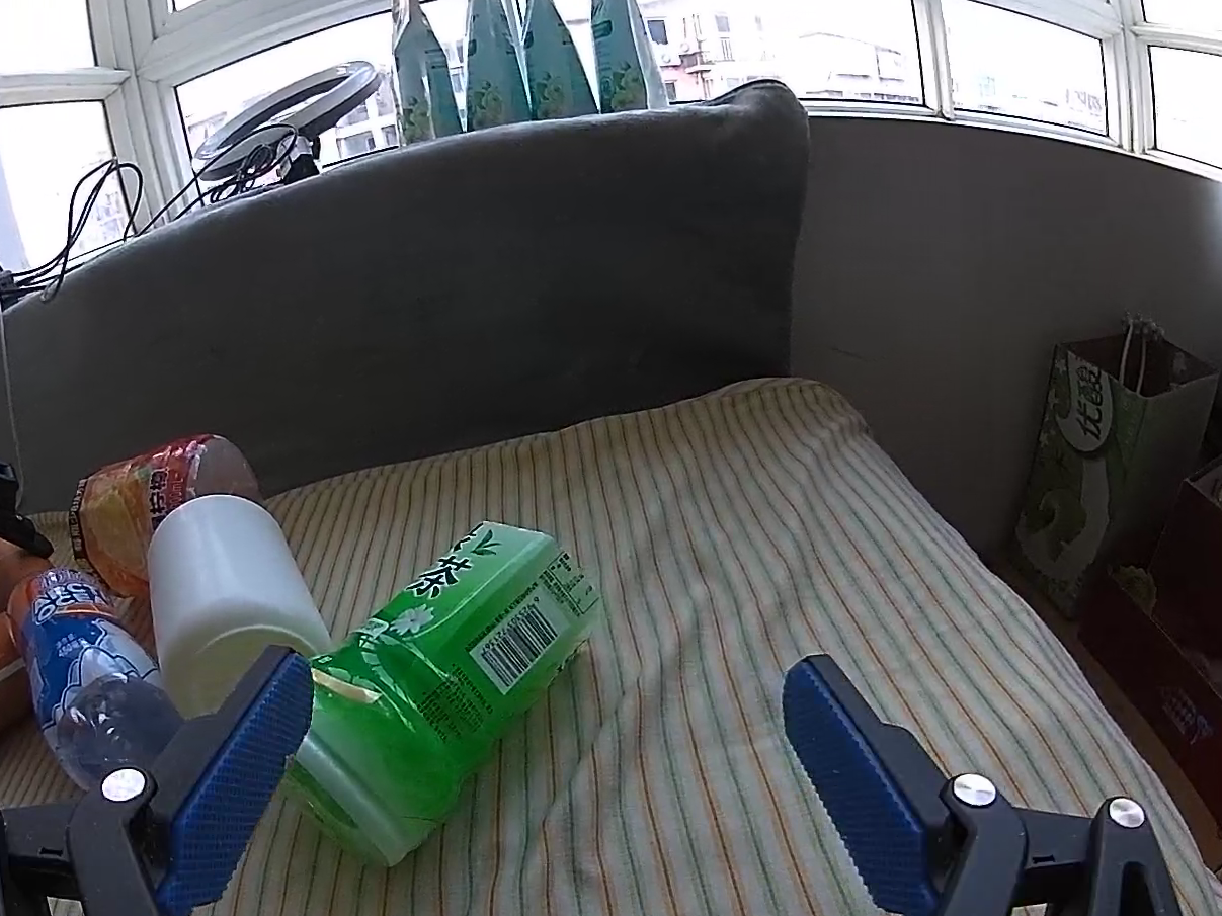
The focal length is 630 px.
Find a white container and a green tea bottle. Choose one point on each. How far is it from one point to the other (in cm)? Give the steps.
White container: pixel (232, 596), depth ≈ 20.3 cm
Green tea bottle: pixel (450, 667), depth ≈ 17.8 cm
Difference across the image ≈ 8.6 cm
Depth difference = 20.3 - 17.8 = 2.5 cm
Total distance = sqrt(difference across the image^2 + depth difference^2) = sqrt(8.6^2 + 2.5^2) = 9.0 cm
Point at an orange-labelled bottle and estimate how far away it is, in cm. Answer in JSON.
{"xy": [152, 494], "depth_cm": 27.2}
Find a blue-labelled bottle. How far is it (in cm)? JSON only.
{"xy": [81, 654], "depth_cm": 18.9}
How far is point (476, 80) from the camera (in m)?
0.478
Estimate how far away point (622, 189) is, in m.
0.364
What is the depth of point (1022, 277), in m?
0.390
